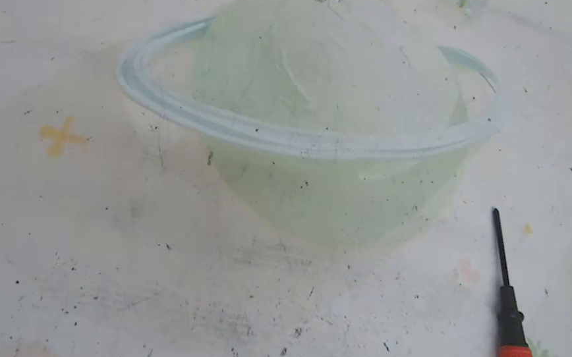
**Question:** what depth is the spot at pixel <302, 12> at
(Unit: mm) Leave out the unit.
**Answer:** 318

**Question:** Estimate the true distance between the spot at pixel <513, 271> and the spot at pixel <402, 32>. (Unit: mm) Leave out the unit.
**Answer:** 179

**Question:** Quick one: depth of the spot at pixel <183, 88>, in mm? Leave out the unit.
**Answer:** 277

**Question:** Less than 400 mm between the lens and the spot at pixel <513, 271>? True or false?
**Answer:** true

